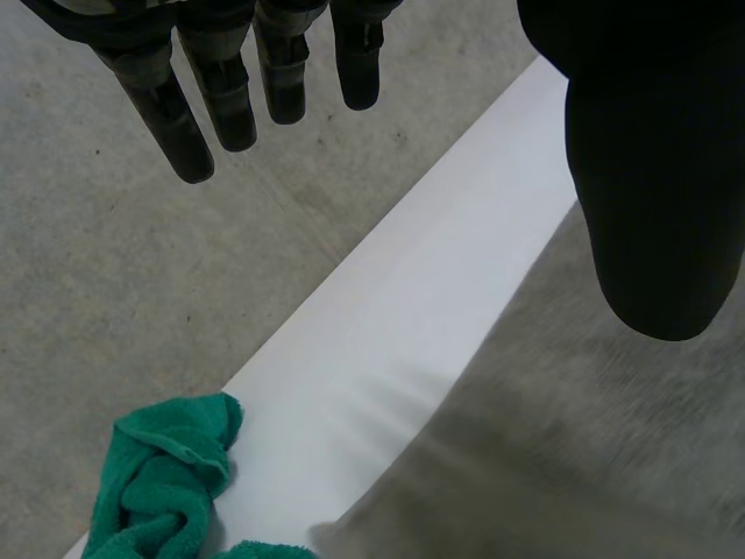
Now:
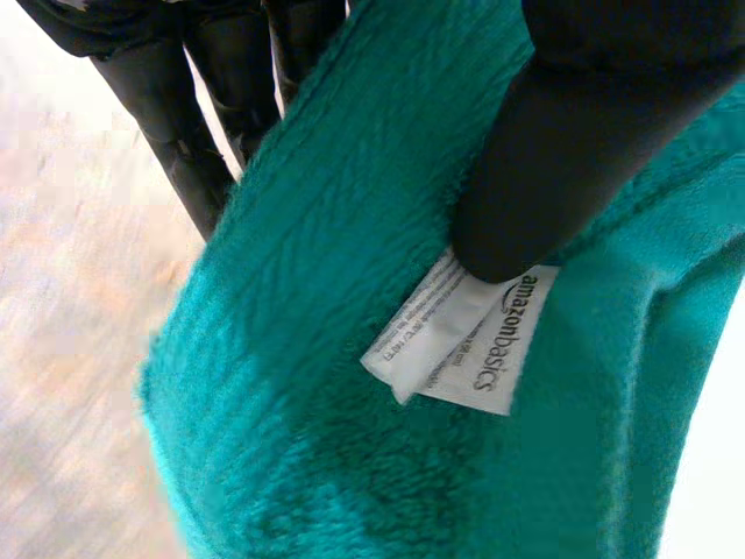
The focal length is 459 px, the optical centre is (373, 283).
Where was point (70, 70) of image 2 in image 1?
out of view
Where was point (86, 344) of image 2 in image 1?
out of view
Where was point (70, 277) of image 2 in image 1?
out of view
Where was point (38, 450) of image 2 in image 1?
out of view
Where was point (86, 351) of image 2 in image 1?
out of view
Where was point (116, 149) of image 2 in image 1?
out of view
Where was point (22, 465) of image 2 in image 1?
out of view
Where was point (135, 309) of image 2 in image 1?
out of view
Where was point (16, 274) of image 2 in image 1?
out of view
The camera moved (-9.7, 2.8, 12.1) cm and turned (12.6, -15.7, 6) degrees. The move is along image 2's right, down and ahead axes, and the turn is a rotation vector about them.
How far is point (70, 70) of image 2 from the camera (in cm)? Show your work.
Match in image 1: out of view, so can't triangulate
Depth ≈ 49.8 cm
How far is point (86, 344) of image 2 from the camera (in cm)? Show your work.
Match in image 1: out of view, so can't triangulate
Depth ≈ 45.3 cm
